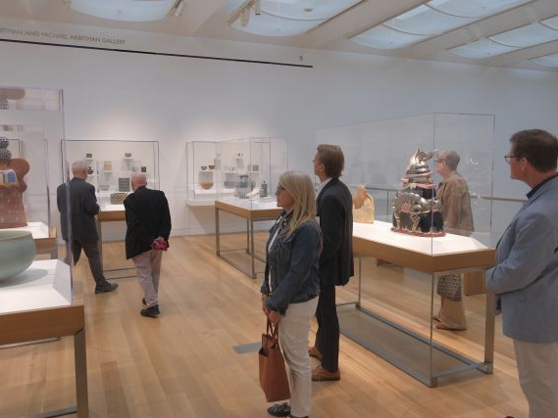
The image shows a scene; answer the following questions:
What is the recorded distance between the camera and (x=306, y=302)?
2.43 m

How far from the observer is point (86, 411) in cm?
225

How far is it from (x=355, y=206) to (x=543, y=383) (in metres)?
2.53

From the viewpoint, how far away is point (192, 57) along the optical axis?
358 inches

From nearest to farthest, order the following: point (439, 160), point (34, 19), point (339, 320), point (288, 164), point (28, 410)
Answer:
point (28, 410)
point (439, 160)
point (339, 320)
point (34, 19)
point (288, 164)

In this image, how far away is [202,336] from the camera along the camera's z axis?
409cm

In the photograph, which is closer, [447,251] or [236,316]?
[447,251]

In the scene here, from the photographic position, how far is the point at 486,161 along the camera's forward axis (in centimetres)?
362

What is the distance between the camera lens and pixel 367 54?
10618 millimetres

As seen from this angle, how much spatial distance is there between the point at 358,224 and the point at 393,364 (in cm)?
134

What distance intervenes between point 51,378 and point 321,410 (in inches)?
71.1

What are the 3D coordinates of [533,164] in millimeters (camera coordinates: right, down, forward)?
(1120, -194, 2174)

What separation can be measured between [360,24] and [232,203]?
13.5 ft

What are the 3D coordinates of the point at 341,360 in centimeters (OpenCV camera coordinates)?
(45, 109, 357)

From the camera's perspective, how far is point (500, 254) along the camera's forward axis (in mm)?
2296

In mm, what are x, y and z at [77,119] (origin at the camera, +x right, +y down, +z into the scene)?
(-3359, -1492, 8418)

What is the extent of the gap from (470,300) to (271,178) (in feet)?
10.7

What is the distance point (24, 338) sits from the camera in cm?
202

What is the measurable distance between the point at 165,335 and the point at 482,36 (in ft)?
27.5

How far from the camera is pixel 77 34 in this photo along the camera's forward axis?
826 cm

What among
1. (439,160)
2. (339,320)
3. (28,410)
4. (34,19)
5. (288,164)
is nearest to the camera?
(28,410)

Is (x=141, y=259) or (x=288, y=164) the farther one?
(x=288, y=164)

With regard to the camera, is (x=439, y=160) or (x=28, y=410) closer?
(x=28, y=410)
